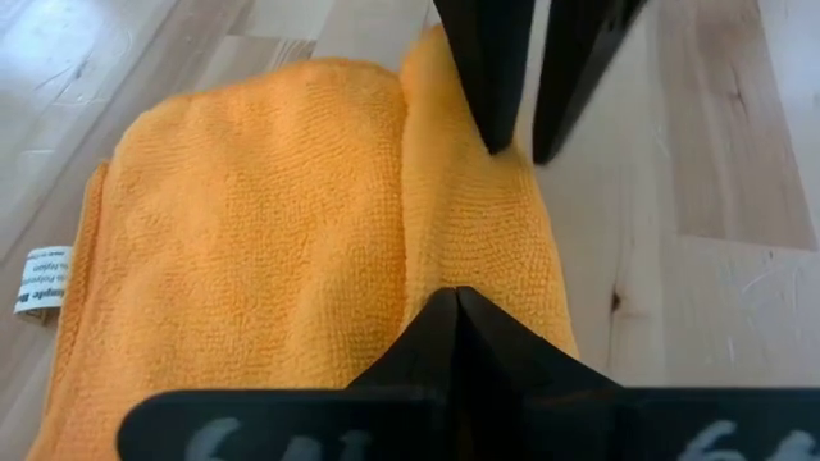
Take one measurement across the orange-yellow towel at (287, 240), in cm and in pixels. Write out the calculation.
Actual span ≈ 14.7 cm
Endpoints: (68, 291), (535, 184)
Span in pixels = √((535 − 68)² + (291 − 184)²) = 479 px
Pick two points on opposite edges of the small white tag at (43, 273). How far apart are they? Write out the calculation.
Actual span ≈ 2.1 cm
Endpoints: (37, 309), (49, 247)
Span in pixels = √((49 − 37)² + (309 − 247)²) = 63 px
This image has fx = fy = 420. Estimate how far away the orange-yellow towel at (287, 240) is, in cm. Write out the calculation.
Distance from the camera = focal length × actual span / span in pixels = 420 × 14.7 / 479 = 12.9 cm
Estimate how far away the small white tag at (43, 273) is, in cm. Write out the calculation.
Distance from the camera = focal length × actual span / span in pixels = 420 × 2.1 / 63 = 14.0 cm
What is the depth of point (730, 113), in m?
0.136
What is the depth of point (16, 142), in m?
0.156
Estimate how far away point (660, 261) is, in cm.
11.8
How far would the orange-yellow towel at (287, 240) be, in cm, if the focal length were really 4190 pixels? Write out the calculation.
Distance from the camera = focal length × actual span / span in pixels = 4190 × 14.7 / 479 = 128.6 cm
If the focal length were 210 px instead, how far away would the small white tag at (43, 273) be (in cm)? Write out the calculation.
Distance from the camera = focal length × actual span / span in pixels = 210 × 2.1 / 63 = 7.0 cm
